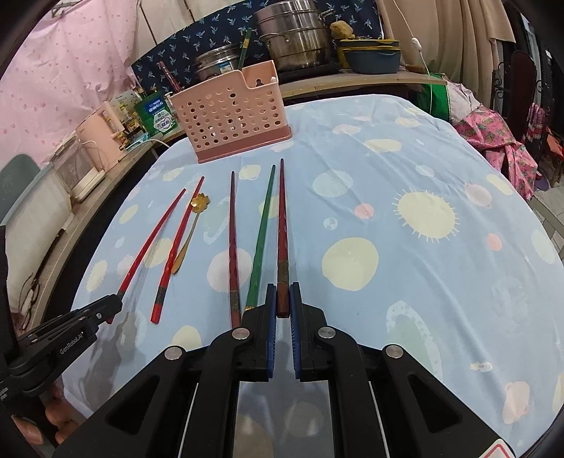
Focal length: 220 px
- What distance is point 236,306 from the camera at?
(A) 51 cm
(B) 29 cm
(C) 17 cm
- (C)
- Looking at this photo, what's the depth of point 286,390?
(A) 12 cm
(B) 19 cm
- (A)
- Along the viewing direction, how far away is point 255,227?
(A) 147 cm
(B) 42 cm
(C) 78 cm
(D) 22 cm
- (D)
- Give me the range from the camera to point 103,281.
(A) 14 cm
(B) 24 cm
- (B)
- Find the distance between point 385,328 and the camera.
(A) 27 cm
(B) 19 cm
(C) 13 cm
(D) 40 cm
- (C)
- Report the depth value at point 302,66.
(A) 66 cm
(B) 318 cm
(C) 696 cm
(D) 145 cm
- (A)
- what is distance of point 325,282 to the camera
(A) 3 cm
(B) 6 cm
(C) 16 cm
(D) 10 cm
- (C)
